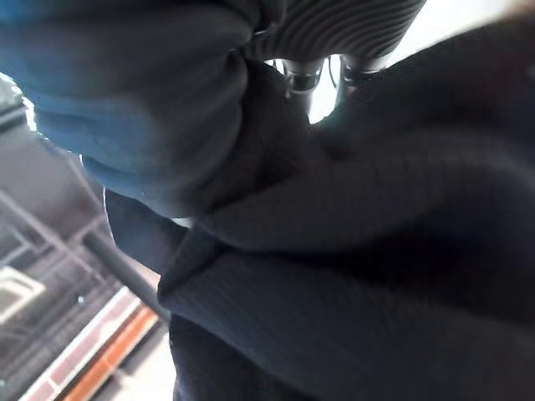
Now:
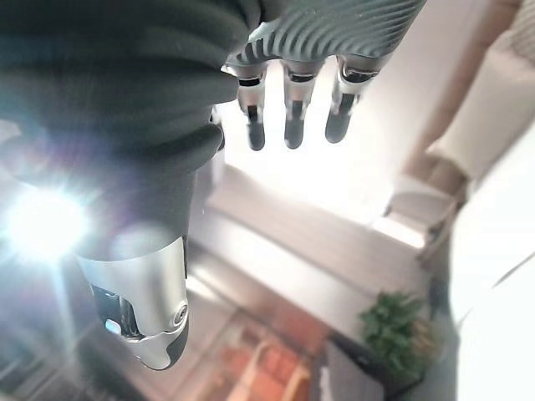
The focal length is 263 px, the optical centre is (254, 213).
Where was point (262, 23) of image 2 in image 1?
moved
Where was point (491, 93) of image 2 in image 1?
out of view
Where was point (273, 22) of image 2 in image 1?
moved
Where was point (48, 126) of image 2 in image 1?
moved
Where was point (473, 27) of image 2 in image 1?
out of view
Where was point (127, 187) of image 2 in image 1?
moved
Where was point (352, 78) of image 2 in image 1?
on the gripper
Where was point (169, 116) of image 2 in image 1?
on the gripper
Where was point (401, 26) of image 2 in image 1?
on the gripper
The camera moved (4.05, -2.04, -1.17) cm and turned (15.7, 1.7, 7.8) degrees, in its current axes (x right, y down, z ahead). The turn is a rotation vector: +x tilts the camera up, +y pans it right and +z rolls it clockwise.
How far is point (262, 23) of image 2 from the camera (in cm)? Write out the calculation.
In image 1: it moved, so can't triangulate
Depth by eye ≈ 8.4 cm
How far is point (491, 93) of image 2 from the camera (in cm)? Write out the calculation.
In image 1: out of view, so can't triangulate
Depth by eye ≈ 109.4 cm
